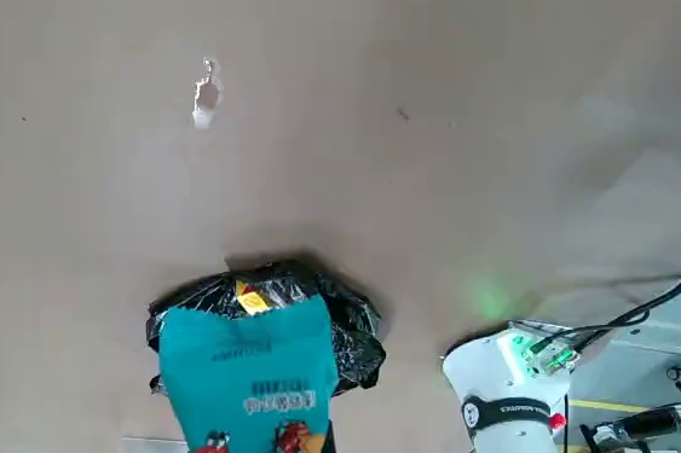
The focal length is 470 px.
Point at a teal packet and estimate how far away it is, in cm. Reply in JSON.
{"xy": [249, 379], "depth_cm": 12.0}
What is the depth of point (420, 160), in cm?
52.9
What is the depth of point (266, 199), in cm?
56.5
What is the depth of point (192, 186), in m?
0.55
